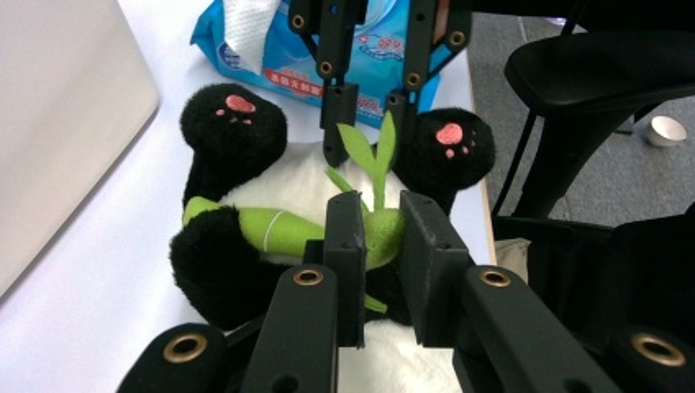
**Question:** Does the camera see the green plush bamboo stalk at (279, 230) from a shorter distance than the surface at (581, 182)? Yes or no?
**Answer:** yes

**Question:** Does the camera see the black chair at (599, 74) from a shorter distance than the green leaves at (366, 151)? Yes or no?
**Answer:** no

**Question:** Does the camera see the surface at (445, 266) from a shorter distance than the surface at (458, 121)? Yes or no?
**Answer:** yes

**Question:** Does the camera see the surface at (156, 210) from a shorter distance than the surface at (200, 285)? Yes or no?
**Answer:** no

